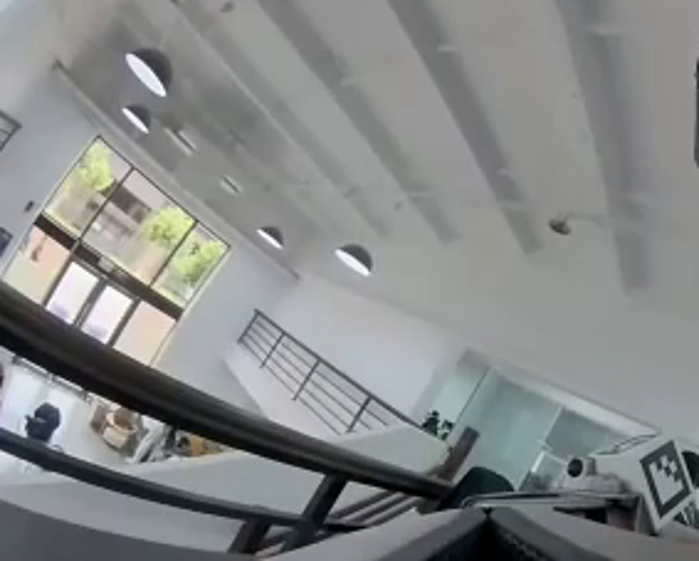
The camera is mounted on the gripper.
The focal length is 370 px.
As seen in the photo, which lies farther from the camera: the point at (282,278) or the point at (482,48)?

The point at (282,278)

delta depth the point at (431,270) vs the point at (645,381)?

2.69 m

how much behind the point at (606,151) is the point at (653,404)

0.42 m

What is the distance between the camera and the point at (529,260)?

4.40 m

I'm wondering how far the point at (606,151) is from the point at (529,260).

2.38 m

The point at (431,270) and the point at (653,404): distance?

3.52 m

